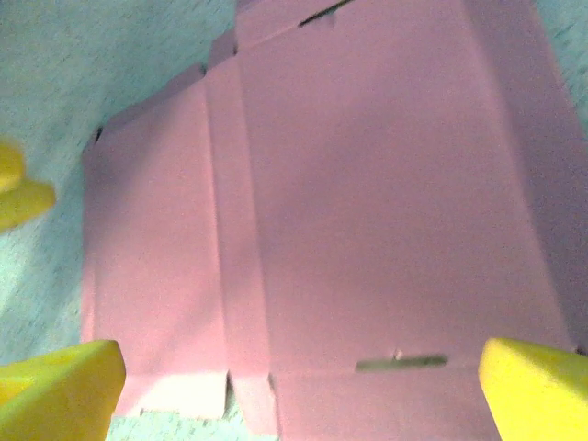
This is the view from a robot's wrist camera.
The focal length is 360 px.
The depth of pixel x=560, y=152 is 15 cm.
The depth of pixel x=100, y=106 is 33 cm.
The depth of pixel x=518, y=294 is 15 cm.
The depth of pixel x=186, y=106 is 27 cm.
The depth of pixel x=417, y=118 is 18 cm.
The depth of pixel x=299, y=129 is 21 cm.
